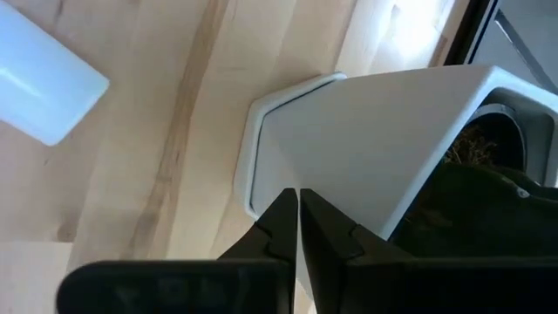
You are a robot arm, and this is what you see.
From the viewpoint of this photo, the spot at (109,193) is 17 cm away.
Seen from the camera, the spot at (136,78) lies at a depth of 16 cm.
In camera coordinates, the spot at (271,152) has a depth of 16 cm.
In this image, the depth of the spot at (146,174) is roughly 18 cm.
